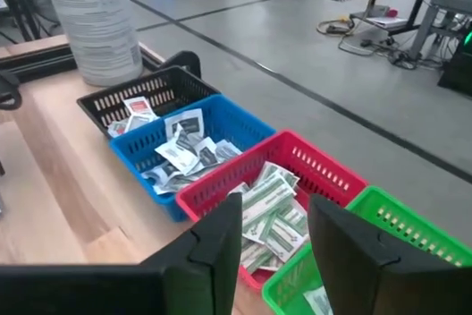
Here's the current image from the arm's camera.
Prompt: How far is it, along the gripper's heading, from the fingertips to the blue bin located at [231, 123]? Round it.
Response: about 0.28 meters

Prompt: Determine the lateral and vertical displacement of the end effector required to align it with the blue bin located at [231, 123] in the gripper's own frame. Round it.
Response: left by 0.03 meters; down by 0.04 meters

